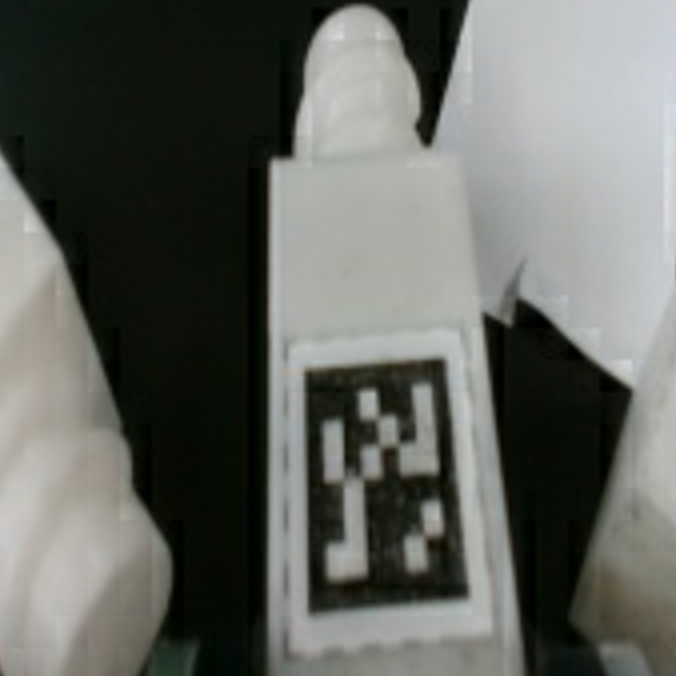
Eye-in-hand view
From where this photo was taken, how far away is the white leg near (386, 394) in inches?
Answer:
around 2.9 inches
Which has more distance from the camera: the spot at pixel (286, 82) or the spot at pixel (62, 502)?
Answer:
the spot at pixel (286, 82)
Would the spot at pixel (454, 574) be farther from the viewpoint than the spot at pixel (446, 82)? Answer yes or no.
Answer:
no
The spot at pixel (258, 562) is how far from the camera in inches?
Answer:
around 4.3 inches
